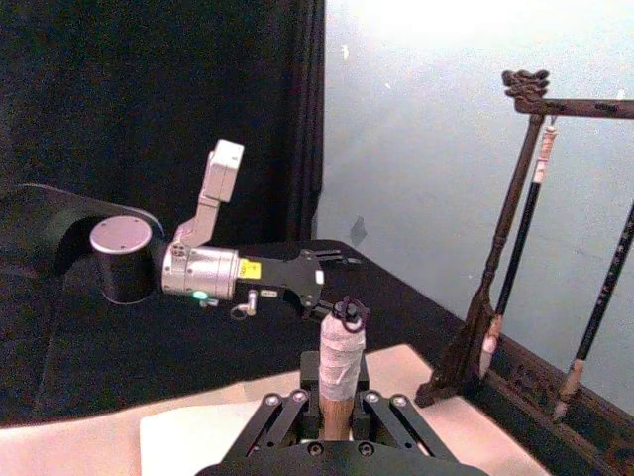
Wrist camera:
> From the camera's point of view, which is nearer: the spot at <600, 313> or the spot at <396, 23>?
spot at <600, 313>
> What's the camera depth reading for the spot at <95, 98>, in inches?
32.6
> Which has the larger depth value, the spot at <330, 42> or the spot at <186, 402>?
spot at <330, 42>
